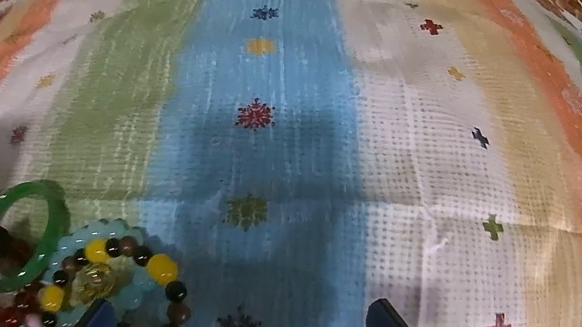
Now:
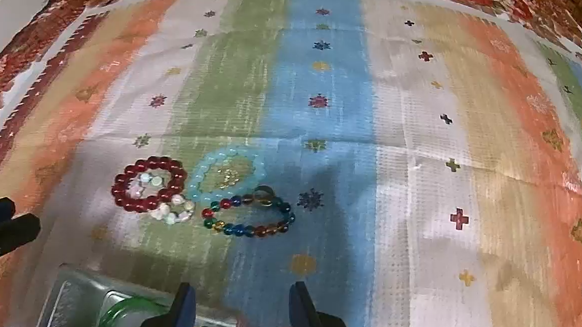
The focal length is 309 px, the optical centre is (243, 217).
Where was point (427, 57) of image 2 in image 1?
[434, 29]
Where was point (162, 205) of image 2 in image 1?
[20, 326]
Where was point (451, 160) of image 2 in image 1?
[491, 218]
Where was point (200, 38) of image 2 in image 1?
[93, 24]
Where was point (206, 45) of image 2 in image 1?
[93, 33]
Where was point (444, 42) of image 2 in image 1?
[447, 8]
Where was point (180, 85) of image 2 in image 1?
[49, 104]
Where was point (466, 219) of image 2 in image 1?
out of view
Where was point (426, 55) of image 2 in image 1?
[432, 25]
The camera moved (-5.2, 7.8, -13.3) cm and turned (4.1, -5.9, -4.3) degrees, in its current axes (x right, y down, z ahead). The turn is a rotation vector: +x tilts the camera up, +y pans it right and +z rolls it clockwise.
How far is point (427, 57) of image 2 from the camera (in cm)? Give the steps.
Same point in image 1: (434, 29)
Lens distortion: too large to triangulate
Depth by eye ≈ 31.7 cm
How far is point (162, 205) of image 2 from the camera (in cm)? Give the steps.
Same point in image 1: (20, 326)
Lens distortion: too large to triangulate
Depth by eye ≈ 28.3 cm
